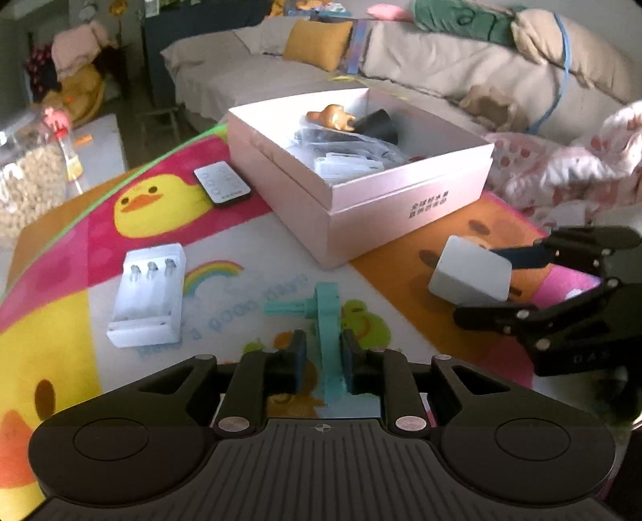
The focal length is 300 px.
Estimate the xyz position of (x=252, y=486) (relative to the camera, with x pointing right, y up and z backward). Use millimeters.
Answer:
(-12, -39, -42)

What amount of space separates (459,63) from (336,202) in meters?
0.993

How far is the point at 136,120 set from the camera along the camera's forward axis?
185.9cm

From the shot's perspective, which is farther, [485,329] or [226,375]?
[485,329]

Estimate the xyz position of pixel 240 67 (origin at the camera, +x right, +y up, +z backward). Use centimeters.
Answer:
(-38.5, 94.0, -117.2)

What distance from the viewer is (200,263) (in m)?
0.216

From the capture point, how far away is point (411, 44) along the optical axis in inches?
34.69

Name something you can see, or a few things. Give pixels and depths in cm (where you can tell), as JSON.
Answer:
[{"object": "remote", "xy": [223, 189], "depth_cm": 27.4}, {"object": "white battery charger", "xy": [149, 293], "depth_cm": 18.7}, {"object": "colourful play mat", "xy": [52, 321]}]

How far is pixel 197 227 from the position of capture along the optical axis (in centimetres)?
24.5

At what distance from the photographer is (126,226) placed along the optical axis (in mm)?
244

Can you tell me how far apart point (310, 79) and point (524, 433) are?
1207mm

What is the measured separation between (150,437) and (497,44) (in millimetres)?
1109

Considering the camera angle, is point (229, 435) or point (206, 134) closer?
point (229, 435)

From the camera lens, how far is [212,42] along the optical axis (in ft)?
4.805

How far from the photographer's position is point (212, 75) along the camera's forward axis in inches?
45.24

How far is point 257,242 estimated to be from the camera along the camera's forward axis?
0.233 m

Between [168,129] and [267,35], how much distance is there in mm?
894

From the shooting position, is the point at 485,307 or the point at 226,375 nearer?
the point at 226,375
